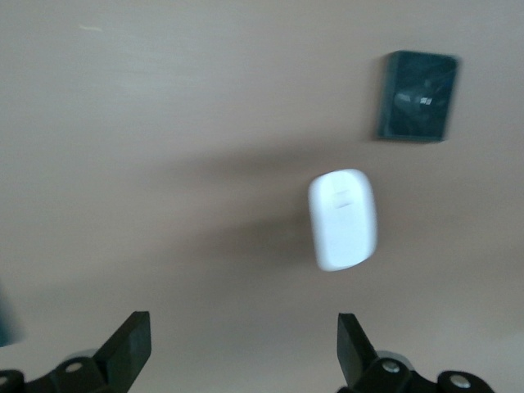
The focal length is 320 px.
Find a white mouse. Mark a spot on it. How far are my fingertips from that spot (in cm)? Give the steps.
Where the fingertips would meet: pixel (244, 320), depth ≈ 16.4 cm
White mouse: pixel (341, 194), depth ≈ 32.0 cm
Ahead = object depth - fingertip depth = 32.0 - 16.4 = 15.6 cm
Right of the fingertips ≈ 8.7 cm
Down from the fingertips ≈ -6.8 cm
Straight-line distance = √(ahead² + right² + down²) = √(15.6² + 8.7² + (-6.8)²) = 19.1 cm
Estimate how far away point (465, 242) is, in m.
0.38
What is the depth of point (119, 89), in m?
0.29
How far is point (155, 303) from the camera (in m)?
0.36
